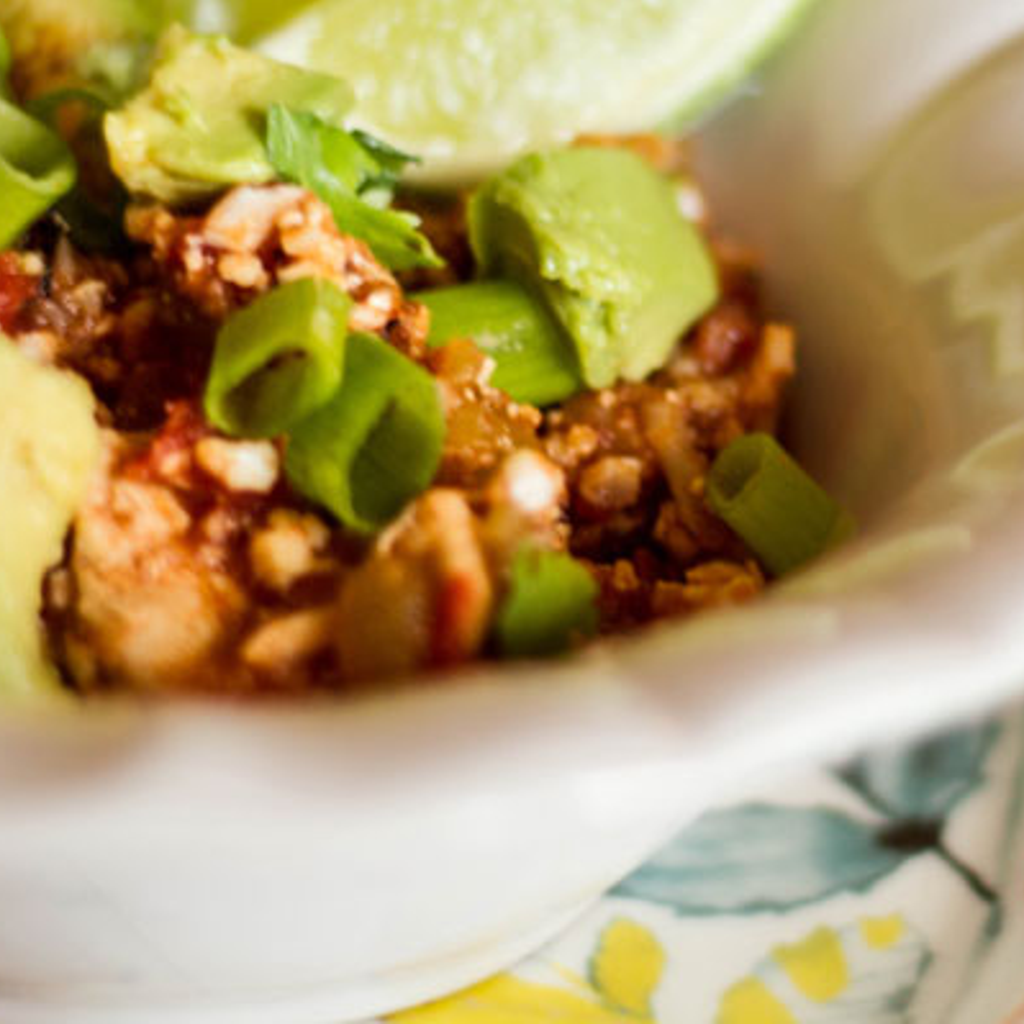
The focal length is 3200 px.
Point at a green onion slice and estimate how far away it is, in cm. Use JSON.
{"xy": [368, 437], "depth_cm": 23.4}
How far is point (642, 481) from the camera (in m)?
0.252
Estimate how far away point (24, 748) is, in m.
0.186
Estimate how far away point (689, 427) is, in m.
0.258
